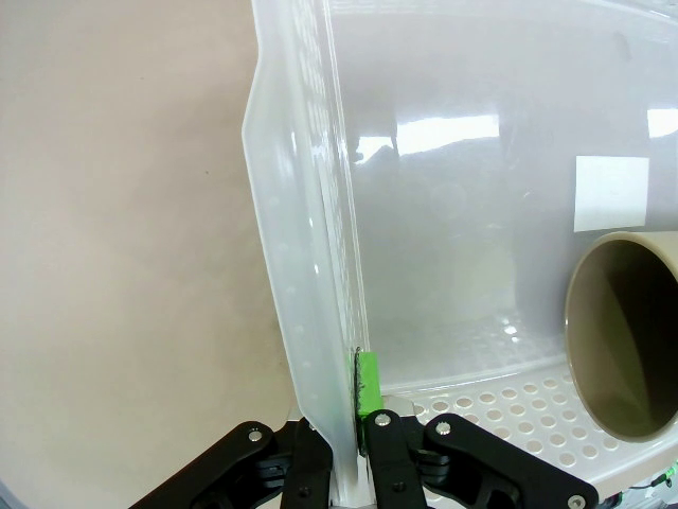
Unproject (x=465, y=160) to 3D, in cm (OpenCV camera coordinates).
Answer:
(5.1, -4.0, 14.6)

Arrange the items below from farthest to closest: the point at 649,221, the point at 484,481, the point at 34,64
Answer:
the point at 649,221 → the point at 34,64 → the point at 484,481

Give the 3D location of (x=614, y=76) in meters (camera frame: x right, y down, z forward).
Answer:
(0.133, -0.088, 0.135)

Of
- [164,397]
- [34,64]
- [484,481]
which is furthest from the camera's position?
[164,397]

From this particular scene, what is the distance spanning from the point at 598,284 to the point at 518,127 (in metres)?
0.091

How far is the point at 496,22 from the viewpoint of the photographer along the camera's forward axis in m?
0.125

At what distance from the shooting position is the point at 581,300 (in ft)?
0.541

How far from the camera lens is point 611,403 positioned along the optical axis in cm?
15.0

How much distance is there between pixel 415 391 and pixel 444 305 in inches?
1.99

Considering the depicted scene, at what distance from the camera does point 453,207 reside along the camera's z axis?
0.503 ft

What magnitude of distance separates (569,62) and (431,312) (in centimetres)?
13.0

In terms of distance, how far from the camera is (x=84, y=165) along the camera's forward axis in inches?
5.98

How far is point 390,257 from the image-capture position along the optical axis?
0.160 m

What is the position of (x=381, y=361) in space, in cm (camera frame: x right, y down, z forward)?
(2.1, 4.9, 18.1)

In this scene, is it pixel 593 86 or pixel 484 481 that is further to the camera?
pixel 593 86

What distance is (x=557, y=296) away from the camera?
168 mm

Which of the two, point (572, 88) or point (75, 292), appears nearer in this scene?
point (572, 88)

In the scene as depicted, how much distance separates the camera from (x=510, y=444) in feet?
0.274

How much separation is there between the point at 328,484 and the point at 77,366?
19.5 centimetres

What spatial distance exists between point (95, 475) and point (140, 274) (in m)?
0.207

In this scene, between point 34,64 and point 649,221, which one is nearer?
point 34,64

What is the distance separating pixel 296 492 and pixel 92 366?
0.180 metres

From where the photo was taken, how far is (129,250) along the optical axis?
0.166 metres
